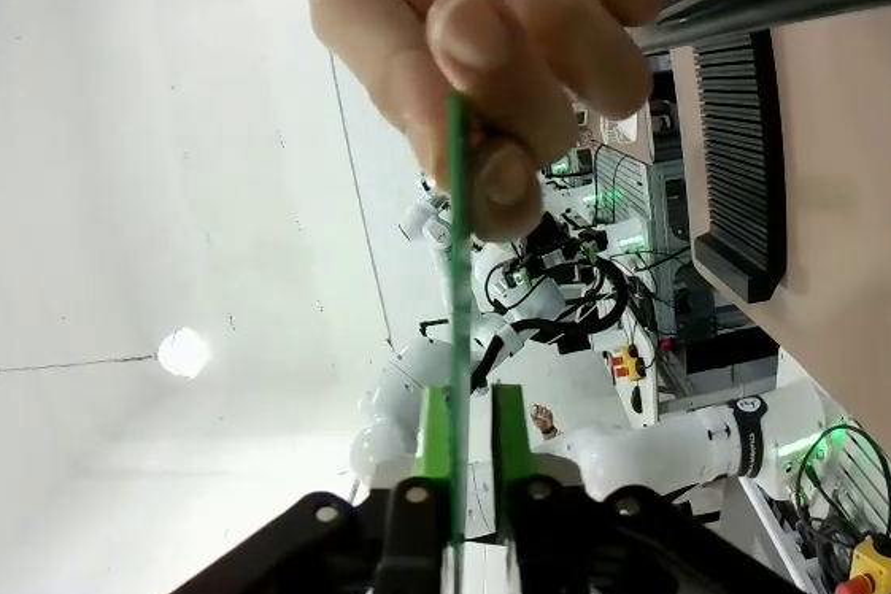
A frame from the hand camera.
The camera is 296 mm above the tabletop.
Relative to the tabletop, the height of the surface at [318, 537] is 346 mm.
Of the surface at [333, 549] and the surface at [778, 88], the surface at [778, 88] is lower.
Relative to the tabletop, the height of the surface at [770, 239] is 19 mm.
